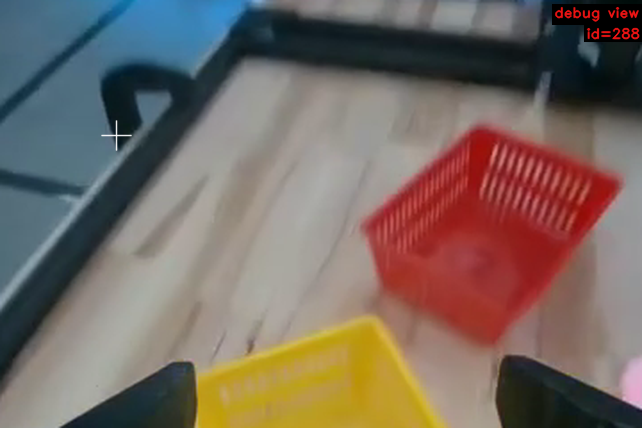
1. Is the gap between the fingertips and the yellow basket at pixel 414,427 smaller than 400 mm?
Yes
